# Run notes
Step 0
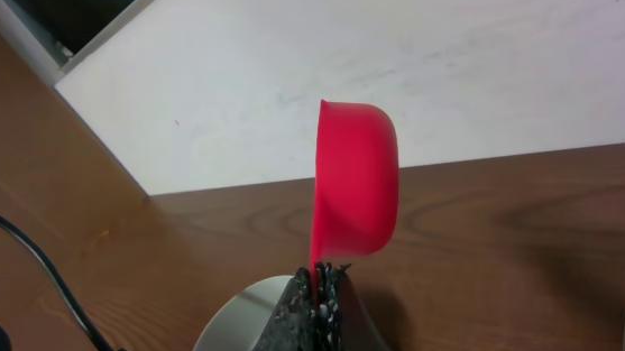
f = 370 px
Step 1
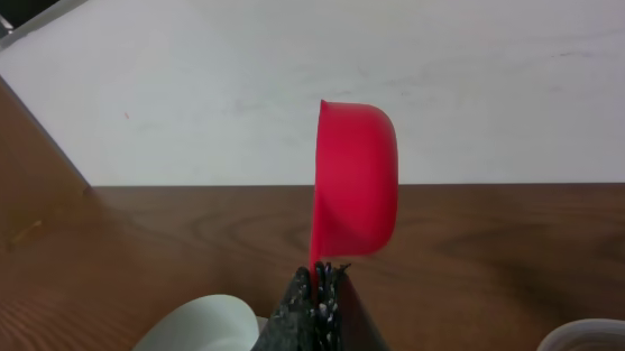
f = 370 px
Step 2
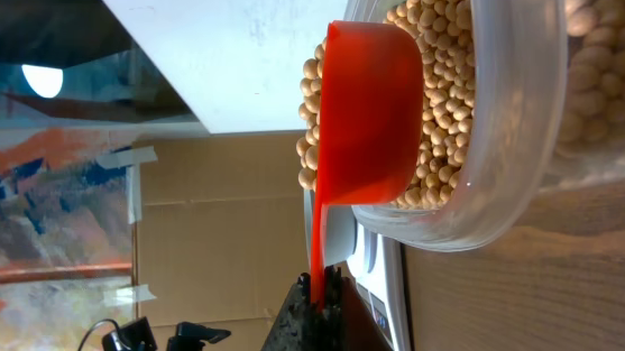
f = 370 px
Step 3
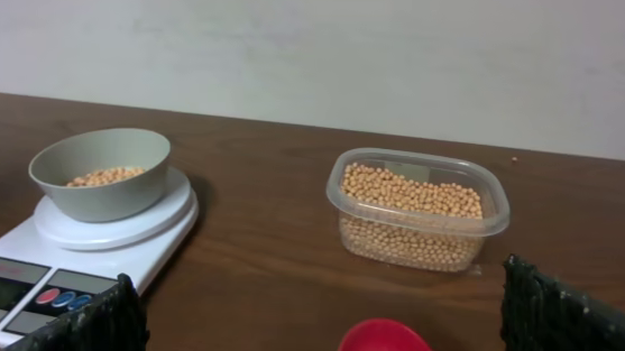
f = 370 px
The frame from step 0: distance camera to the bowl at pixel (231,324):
31.4 cm.
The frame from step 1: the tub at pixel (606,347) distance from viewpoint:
19.7 cm.
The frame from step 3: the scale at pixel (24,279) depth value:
28.9 cm.
